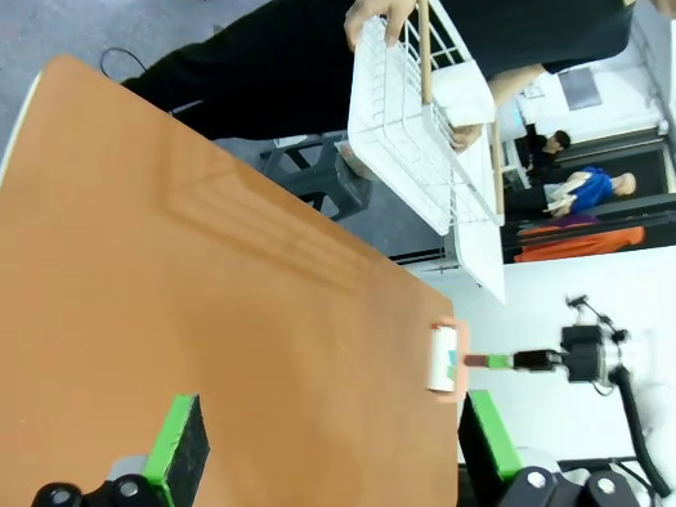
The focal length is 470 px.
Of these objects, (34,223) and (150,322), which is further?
(150,322)

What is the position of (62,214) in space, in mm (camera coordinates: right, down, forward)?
(-255, -39, 381)

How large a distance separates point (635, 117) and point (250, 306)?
3748 mm

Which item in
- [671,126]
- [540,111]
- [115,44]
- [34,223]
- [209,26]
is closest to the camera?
[34,223]

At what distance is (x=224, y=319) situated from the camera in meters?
0.54

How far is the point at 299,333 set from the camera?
66.0 centimetres

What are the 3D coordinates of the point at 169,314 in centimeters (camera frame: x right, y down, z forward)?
(-17.9, 6.4, 47.1)

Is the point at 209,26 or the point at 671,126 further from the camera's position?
the point at 671,126

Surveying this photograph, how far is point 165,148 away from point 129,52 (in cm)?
125.4

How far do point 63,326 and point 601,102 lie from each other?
4.06m

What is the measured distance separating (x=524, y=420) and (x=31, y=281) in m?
1.82

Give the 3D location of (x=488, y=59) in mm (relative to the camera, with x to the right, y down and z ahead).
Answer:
(269, -347, 757)

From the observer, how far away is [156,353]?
0.45m

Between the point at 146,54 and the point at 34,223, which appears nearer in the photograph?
the point at 34,223

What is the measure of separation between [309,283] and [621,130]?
3.53 meters

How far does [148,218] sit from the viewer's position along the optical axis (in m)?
0.47

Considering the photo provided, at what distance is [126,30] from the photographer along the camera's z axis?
1459mm

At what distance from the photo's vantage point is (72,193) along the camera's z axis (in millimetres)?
395

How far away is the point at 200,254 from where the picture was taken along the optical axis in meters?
0.53

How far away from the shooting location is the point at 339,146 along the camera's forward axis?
1832mm

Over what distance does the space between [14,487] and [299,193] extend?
63.81 inches

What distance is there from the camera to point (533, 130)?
3.61 m

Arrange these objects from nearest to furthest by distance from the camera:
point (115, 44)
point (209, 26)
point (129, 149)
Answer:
point (129, 149)
point (115, 44)
point (209, 26)
